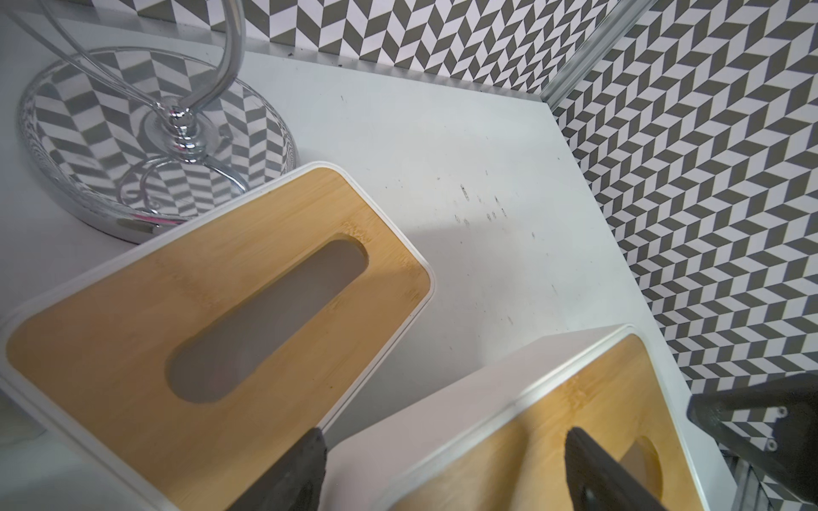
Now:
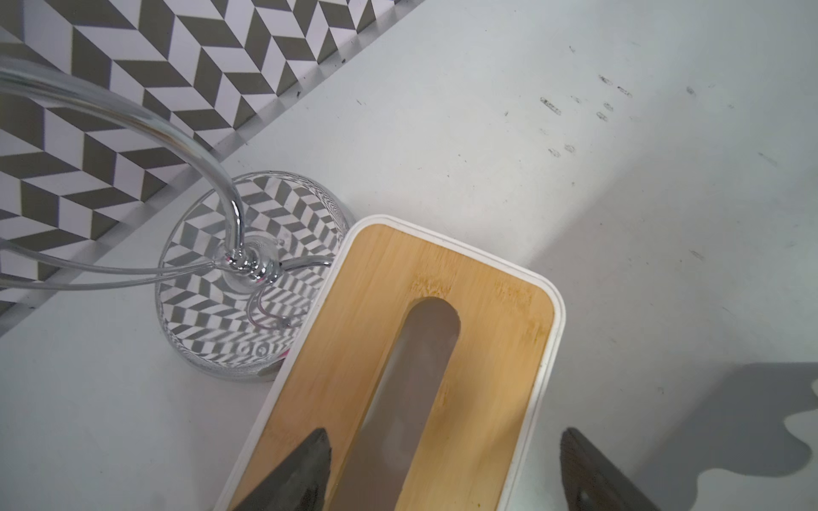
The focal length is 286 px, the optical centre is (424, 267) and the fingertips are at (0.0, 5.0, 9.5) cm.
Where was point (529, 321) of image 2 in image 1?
[413, 286]
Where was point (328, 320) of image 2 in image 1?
[264, 206]
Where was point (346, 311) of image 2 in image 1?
[283, 209]
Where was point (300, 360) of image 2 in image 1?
[220, 220]
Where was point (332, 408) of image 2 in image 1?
[235, 269]
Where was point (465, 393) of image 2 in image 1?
[352, 309]
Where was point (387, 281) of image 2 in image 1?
[326, 210]
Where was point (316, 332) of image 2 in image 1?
[248, 208]
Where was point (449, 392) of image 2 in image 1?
[341, 303]
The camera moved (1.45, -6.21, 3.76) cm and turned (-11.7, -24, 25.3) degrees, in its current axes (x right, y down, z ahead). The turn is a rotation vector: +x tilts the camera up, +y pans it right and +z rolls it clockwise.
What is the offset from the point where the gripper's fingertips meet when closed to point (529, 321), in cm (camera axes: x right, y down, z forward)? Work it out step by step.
Same point in image 1: (413, 286)
Lens distortion: small
Without the rotation = (413, 286) rotated by (11.7, 24, -25.3) degrees = (532, 203)
Parallax in y = 203 - 321 = -118 px
Pixels from centre = 203 - 267 = -64 px
Depth = (focal length · move down - pixels from centre · move ahead) / parallax = (286 · (-6.21) - (-64) · 3.76) / (-118) = (-1776.06 - (-240.64)) / (-118) = -1535.42 / (-118) = 13.0 cm
Right of the camera ≈ 4.8 cm
Down from the camera ≈ 2.3 cm
From the fingertips = (right, down, depth) - fingertips = (4.8, 2.3, 13.0) - (0.0, 5.0, 9.5) = (4.8, -2.7, 3.5) cm
Would closing now pinch that exact spot? no
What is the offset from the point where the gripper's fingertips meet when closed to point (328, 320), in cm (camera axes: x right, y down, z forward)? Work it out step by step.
Same point in image 1: (264, 206)
Lens distortion: small
Without the rotation = (264, 206) rotated by (11.7, 24, -25.3) degrees = (370, 200)
Parallax in y = 200 - 320 = -120 px
Pixels from centre = 200 - 267 = -67 px
Depth = (focal length · move down - pixels from centre · move ahead) / parallax = (286 · (-6.21) - (-67) · 3.76) / (-120) = (-1776.06 - (-251.92)) / (-120) = -1524.14 / (-120) = 12.7 cm
Right of the camera = (x - centre x) · depth / focal length = (328 - 424) · 12.7 / 286 = -4.3 cm
Down from the camera = (y - centre y) · depth / focal length = (320 - 267) · 12.7 / 286 = 2.4 cm
From the fingertips = (right, down, depth) - fingertips = (-4.3, 2.4, 12.7) - (0.0, 5.0, 9.5) = (-4.3, -2.6, 3.2) cm
Would closing now pinch that exact spot? no
